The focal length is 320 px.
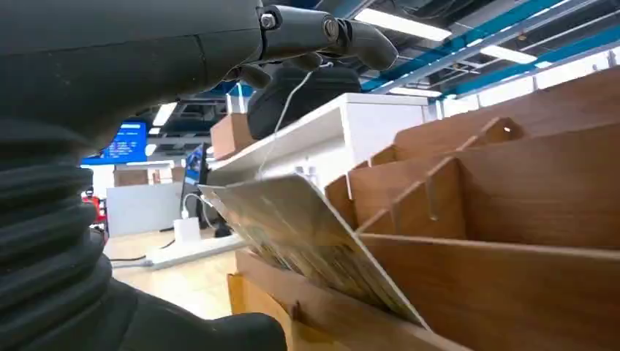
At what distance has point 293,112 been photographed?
675mm

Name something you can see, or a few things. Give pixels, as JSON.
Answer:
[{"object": "patterned card", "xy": [315, 241]}]
